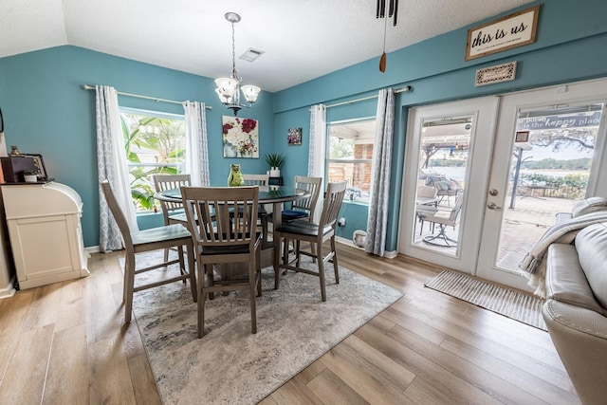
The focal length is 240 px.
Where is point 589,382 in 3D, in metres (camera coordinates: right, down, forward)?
(0.71, 0.45, 0.61)

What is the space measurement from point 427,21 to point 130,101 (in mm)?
3608

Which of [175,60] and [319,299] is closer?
[319,299]

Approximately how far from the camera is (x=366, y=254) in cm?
330

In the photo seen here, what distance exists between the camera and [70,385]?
1311 millimetres

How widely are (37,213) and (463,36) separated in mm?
4349

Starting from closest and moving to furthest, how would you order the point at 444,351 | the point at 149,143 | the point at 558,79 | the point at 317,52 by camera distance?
the point at 444,351
the point at 558,79
the point at 317,52
the point at 149,143

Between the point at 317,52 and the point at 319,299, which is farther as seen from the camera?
the point at 317,52

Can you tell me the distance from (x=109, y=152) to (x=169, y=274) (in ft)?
5.88

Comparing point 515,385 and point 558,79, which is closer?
point 515,385

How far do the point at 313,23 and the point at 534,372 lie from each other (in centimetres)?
317

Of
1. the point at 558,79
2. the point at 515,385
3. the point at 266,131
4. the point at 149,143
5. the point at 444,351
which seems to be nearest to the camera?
the point at 515,385

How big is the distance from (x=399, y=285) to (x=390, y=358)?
1.04 meters

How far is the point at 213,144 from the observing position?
13.2ft

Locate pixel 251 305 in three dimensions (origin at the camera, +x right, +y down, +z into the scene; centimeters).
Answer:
(-36, 72, 171)

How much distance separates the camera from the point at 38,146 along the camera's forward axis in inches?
109

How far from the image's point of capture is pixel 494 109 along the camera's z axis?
240 cm

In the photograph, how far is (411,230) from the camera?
10.4 ft

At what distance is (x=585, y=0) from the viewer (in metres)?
1.78

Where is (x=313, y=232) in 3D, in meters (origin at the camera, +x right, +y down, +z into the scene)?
(0.09, 0.27, 2.19)

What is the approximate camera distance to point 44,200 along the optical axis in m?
2.26

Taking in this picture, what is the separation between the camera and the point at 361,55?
302cm

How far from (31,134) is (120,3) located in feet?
6.05
